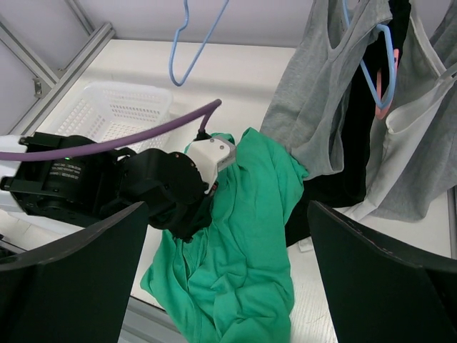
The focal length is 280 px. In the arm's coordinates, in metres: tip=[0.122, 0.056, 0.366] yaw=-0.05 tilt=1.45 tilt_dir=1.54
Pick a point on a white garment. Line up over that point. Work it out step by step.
White garment: at (421, 121)
Where the gripper would land: (267, 299)
Gap right in the image ≈ 0.200 m
Gap up in the image ≈ 0.156 m
Image right, in the arm's axes = (cos(yaw), sin(yaw)) = (cos(-0.05), sin(-0.05)) = (0.999, -0.050)
Image up, in the arm's axes = (-sin(yaw), cos(yaw)) = (0.050, 0.999)
Move = gap right × image right + gap up × image up = 0.200 × (0.999, -0.050) + 0.156 × (0.050, 0.999) = (0.208, 0.146) m
New position = tip + move = (0.122, 0.056) + (0.208, 0.146) = (0.330, 0.202) m
Distance to move = √(0.208² + 0.146²) = 0.254 m
Lined up before moving (within 0.02 m)? 0.254 ≥ 0.02, so no
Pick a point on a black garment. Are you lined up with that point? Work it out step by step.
Black garment: at (365, 157)
Where the gripper would land: (267, 299)
Gap right in the image ≈ 0.152 m
Gap up in the image ≈ 0.158 m
Image right, in the arm's axes = (cos(yaw), sin(yaw)) = (cos(-0.05), sin(-0.05)) = (0.999, -0.050)
Image up, in the arm's axes = (-sin(yaw), cos(yaw)) = (0.050, 0.999)
Move = gap right × image right + gap up × image up = 0.152 × (0.999, -0.050) + 0.158 × (0.050, 0.999) = (0.160, 0.150) m
New position = tip + move = (0.122, 0.056) + (0.160, 0.150) = (0.282, 0.206) m
Distance to move = √(0.160² + 0.150²) = 0.219 m
Lined up (within 0.02 m)? 0.219 ≥ 0.02, so no
